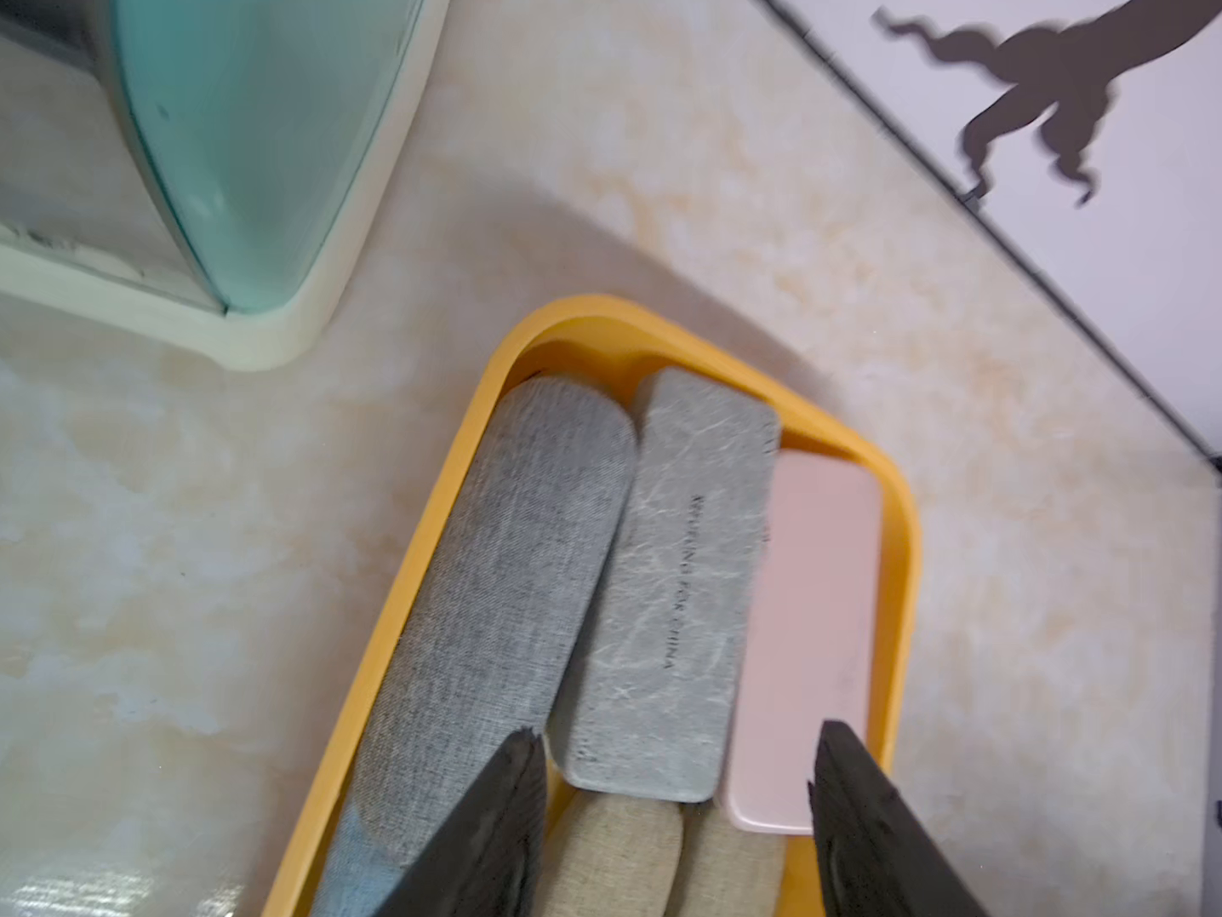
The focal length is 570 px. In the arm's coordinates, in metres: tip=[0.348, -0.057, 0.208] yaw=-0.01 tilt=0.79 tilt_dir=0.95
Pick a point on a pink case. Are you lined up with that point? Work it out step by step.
Pink case: pixel (810, 635)
Where the gripper would land if it went straight down: (500, 650)
Error right in the picture: about 0.143 m
Error up in the picture: about -0.008 m, after correcting for the viewing angle (in raw pixels, the point is above the landing spot)
Picture right, in the arm's axes = (cos(yaw), sin(yaw)) = (cos(-0.01), sin(-0.01)) = (1.000, -0.010)
Picture up, in the arm's axes = (-sin(yaw), cos(yaw)) = (0.010, 1.000)
Move = error right * picture right + error up * picture up = 0.143 * (1.000, -0.010) + (-0.008) * (0.010, 1.000) = (0.143, -0.009) m
Target = tip + move = (0.348, -0.057) + (0.143, -0.009) = (0.491, -0.066) m
Length of the move = sqrt(0.143^2 + (-0.009)^2) = 0.143 m
Lined up (within 0.02 m)? 0.143 >= 0.02, so no
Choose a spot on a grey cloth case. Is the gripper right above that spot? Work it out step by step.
Grey cloth case: pixel (645, 699)
Where the gripper would land if it went straight down: (500, 650)
Error right in the picture: about 0.057 m
Error up in the picture: about -0.023 m
Picture right, in the arm's axes = (cos(yaw), sin(yaw)) = (cos(-0.01), sin(-0.01)) = (1.000, -0.010)
Picture up, in the arm's axes = (-sin(yaw), cos(yaw)) = (0.010, 1.000)
Move = error right * picture right + error up * picture up = 0.057 * (1.000, -0.010) + (-0.023) * (0.010, 1.000) = (0.057, -0.024) m
Target = tip + move = (0.348, -0.057) + (0.057, -0.024) = (0.405, -0.081) m
Length of the move = sqrt(0.057^2 + (-0.024)^2) = 0.062 m
Lined up (within 0.02 m)? 0.062 >= 0.02, so no
